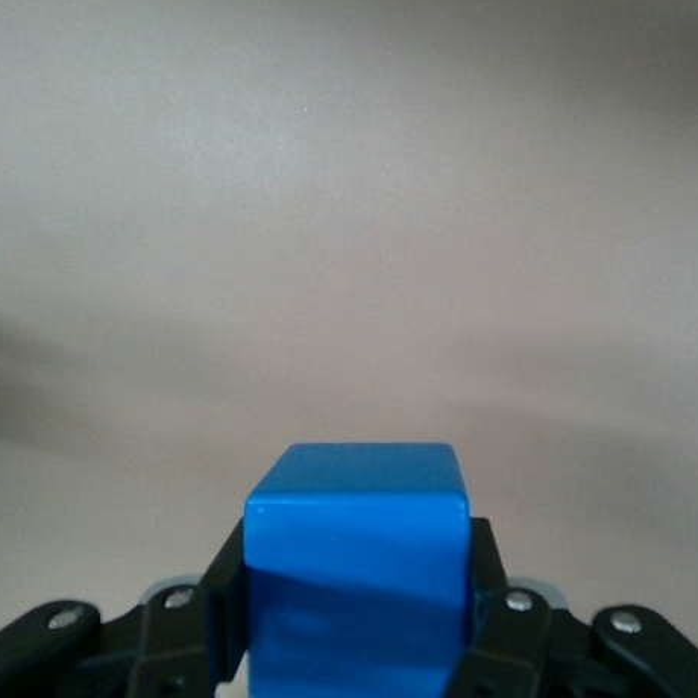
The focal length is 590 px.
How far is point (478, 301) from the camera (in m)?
0.412
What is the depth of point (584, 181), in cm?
39.2
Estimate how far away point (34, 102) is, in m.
0.414
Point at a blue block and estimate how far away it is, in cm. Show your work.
Location: (358, 530)
Opposite edges: (248, 570), (468, 570)
Apparent span = 468 - 248 = 220 px
Real span ≈ 4.8 cm
Depth = focal length × real span / apparent span = 590 × 4.8 / 220 = 12.9 cm
